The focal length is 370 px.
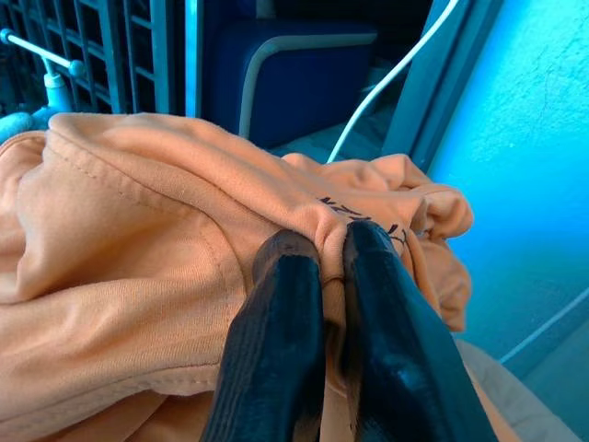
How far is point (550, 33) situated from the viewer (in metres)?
0.473

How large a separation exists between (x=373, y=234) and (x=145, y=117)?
0.078 metres

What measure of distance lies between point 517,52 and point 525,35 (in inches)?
0.80

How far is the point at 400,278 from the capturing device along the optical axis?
0.069m

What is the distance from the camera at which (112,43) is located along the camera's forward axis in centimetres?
102.6

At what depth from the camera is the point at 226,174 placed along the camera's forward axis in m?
0.096

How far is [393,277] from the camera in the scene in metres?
0.068

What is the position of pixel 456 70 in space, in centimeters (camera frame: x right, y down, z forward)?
(22.5, -20.2, 51.7)

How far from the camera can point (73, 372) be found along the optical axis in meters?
0.086

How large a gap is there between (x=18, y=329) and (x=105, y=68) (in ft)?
4.210

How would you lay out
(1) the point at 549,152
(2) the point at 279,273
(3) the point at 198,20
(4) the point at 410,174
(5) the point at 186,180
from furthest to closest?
1. (3) the point at 198,20
2. (1) the point at 549,152
3. (4) the point at 410,174
4. (5) the point at 186,180
5. (2) the point at 279,273

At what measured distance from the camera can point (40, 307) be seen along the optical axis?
0.300ft

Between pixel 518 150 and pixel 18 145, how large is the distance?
608 mm

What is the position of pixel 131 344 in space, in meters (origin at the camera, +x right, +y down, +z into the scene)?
(-0.039, 0.031, 0.088)

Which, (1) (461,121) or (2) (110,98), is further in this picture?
(2) (110,98)

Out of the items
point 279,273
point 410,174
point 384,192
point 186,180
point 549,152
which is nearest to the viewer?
point 279,273

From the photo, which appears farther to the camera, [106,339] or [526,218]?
[526,218]

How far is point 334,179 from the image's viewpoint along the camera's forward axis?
0.178m

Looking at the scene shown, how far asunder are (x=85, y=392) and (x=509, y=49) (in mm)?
597

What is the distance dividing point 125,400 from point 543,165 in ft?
2.007

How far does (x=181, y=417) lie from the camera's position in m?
0.100

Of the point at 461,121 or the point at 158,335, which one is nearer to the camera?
the point at 158,335

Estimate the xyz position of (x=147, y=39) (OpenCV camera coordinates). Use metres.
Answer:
(-0.410, -0.490, 1.029)
